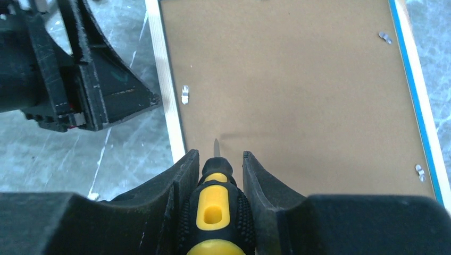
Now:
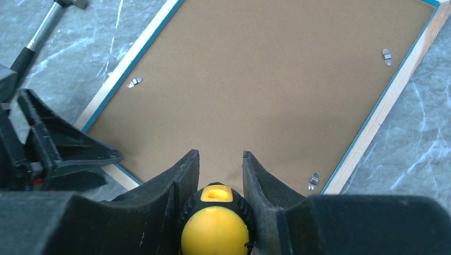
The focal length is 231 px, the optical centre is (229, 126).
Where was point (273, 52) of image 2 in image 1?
[321, 115]
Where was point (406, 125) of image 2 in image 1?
hidden
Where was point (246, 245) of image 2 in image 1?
moved
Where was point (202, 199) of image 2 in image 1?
moved
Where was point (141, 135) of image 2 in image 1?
hidden
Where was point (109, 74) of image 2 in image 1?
hidden
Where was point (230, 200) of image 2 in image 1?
moved
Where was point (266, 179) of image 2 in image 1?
on the gripper
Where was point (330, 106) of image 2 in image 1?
[366, 183]
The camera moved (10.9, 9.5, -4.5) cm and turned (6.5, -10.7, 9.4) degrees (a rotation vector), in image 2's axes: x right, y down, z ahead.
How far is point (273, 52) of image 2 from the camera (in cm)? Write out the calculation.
Match in image 1: (321, 115)
Lens distortion: small
Without the rotation = (321, 115) rotated by (-6.5, 10.7, -9.4) degrees = (374, 121)
Shift in x = 374 − 273 = 101 px
Pixels from centre = 374 − 229 = 145 px
Depth = (focal length × move right − pixels from centre × move ahead) / shift = (231 × 10.9 − 145 × (-4.5)) / 101 = (2517.9 − (-652.5)) / 101 = 3170.4 / 101 = 31.4 cm
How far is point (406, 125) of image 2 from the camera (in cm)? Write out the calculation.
Match in image 1: hidden, so can't triangulate
Estimated depth ≈ 28.6 cm
